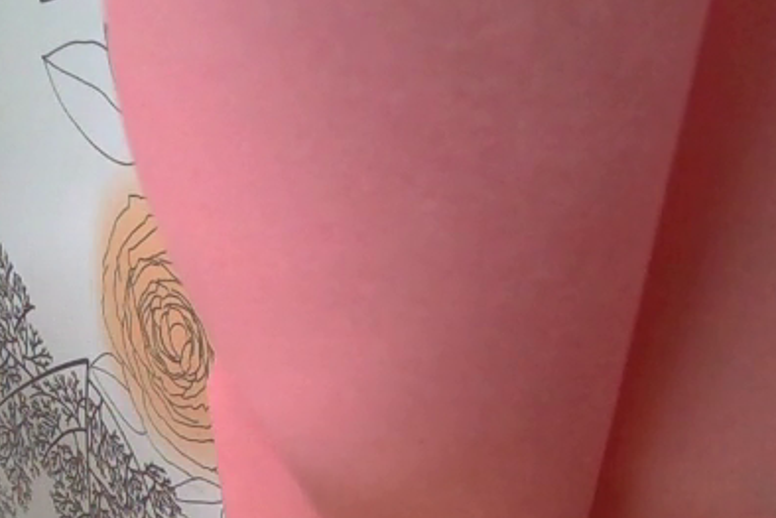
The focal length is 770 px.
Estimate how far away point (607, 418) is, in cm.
6.4
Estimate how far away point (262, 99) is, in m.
0.077
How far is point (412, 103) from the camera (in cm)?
6.6
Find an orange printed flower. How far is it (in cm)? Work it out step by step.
Pixel: (154, 325)
Opposite edges: (114, 220), (206, 468)
Span in pixels = sqrt((206 - 114)^2 + (468 - 220)^2) = 265 px
Actual span: about 3.7 cm
Distance = focal length * actual span / span in pixels = 770 * 3.7 / 265 = 10.8 cm
